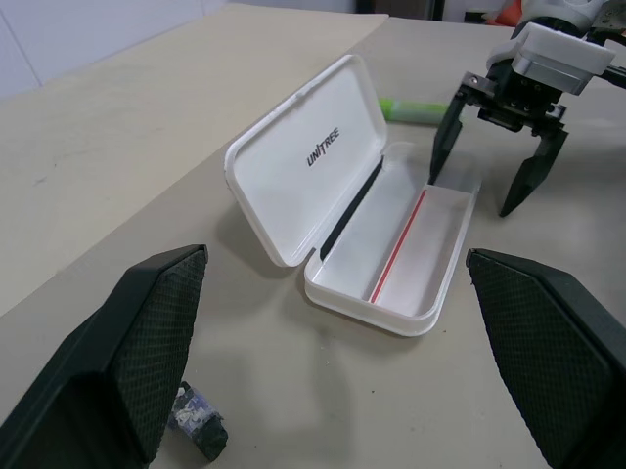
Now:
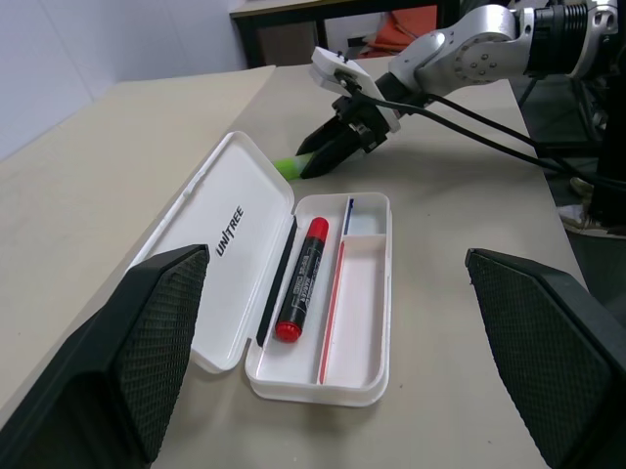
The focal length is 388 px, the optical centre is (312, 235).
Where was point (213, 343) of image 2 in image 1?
[283, 239]
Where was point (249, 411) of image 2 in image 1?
[298, 310]
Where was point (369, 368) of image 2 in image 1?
[421, 304]
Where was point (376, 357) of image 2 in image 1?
[429, 298]
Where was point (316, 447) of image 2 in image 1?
[352, 355]
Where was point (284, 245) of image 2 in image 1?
[366, 178]
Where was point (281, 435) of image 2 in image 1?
[322, 337]
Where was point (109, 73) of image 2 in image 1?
out of view
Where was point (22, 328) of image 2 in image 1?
[120, 192]
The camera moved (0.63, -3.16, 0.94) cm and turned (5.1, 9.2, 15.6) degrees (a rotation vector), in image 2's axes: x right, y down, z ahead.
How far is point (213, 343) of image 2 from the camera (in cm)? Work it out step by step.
Match in image 1: (283, 239)
Lens distortion: small
Without the rotation = (283, 239) rotated by (-5.1, -9.2, -15.6) degrees = (226, 290)
Shift in y = 290 − 343 = -53 px
Pixels from centre = 290 − 235 = 55 px
Depth = (focal length × move down − pixels from centre × move ahead) ÷ shift = (388 × (-3.16) − 55 × 0.94) ÷ (-53) = (-1226.08 − 51.7) ÷ (-53) = -1277.78 ÷ (-53) = 24.1 cm
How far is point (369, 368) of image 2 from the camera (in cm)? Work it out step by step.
Match in image 1: (421, 304)
Lens distortion: small
Without the rotation = (421, 304) rotated by (-5.1, -9.2, -15.6) degrees = (377, 314)
Shift in y = 314 − 368 = -54 px
Pixels from centre = 314 − 235 = 79 px
Depth = (focal length × move down − pixels from centre × move ahead) ÷ shift = (388 × (-3.16) − 79 × 0.94) ÷ (-54) = (-1226.08 − 74.26) ÷ (-54) = -1300.34 ÷ (-54) = 24.1 cm
